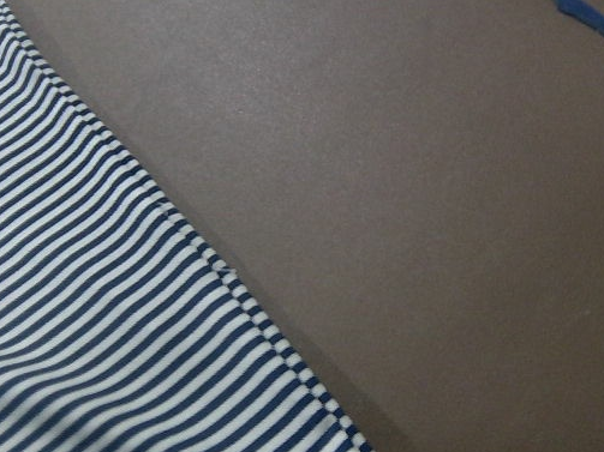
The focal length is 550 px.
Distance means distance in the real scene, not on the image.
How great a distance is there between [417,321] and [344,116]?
0.279 ft

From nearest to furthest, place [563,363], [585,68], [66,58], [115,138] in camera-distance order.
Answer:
[563,363]
[585,68]
[115,138]
[66,58]

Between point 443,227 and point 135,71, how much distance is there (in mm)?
148

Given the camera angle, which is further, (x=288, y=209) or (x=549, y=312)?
(x=288, y=209)

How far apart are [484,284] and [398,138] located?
0.064m

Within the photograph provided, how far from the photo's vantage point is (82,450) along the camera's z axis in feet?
0.619

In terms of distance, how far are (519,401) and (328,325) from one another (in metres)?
0.066

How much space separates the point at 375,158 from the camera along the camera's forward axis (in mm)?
211

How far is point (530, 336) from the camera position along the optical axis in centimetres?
18.1

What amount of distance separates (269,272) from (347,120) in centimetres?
6.7

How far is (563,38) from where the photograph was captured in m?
0.213

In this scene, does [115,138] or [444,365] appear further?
[115,138]

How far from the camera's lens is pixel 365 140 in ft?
0.701

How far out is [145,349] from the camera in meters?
0.199

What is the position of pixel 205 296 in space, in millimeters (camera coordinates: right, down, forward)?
(-34, 25, 199)

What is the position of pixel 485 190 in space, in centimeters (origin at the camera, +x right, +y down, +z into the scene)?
(6.7, -1.3, 20.0)

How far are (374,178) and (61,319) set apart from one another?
4.99 inches

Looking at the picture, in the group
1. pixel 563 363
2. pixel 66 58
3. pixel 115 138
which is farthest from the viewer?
pixel 66 58

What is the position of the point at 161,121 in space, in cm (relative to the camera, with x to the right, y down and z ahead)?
(-5.8, -4.3, 23.3)

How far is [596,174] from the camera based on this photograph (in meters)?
0.194

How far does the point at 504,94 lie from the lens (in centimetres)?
21.0

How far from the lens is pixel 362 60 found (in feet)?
0.740

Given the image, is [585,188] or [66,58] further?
[66,58]
